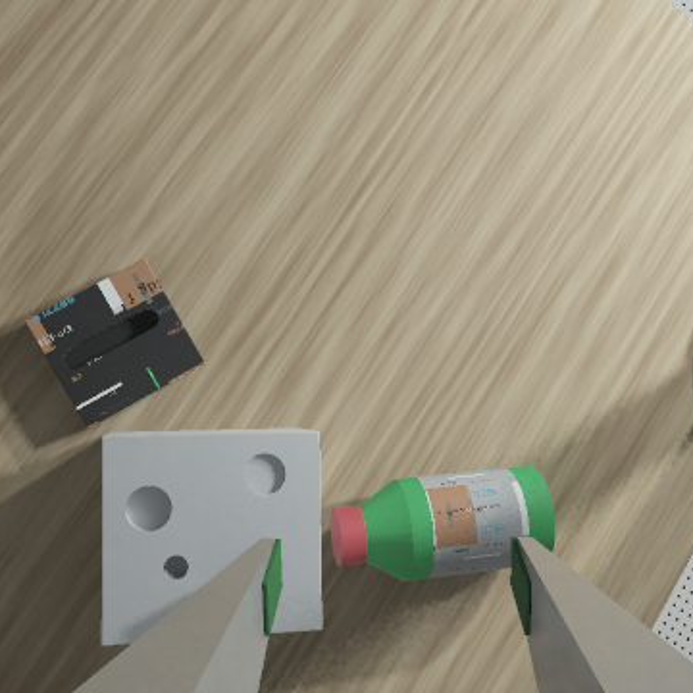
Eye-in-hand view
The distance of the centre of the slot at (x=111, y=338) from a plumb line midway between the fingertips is 9 centimeters.
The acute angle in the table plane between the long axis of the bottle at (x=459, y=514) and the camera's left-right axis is 4 deg.
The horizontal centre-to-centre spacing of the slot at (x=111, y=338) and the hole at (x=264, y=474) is 10 centimeters.
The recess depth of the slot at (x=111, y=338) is 1 centimeter.
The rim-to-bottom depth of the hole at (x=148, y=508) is 1 centimeter.
